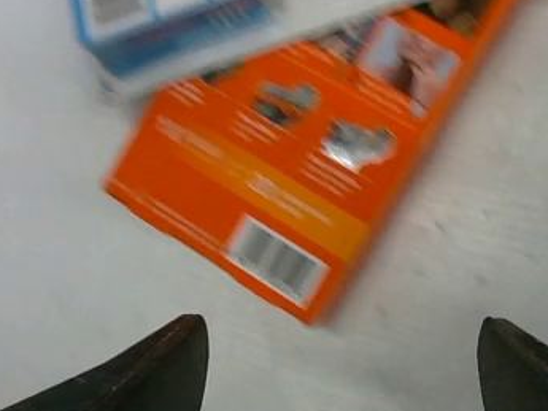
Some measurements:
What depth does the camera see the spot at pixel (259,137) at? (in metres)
Roughly 0.231 m from the viewpoint.

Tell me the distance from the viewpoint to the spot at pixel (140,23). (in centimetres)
It's 22.8 cm away.

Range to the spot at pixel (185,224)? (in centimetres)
About 23.6 cm from the camera.

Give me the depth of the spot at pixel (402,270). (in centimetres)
Its depth is about 23.5 cm.

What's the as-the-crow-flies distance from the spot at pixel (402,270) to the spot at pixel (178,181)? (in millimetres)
90 mm

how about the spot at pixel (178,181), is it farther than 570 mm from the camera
Nope.

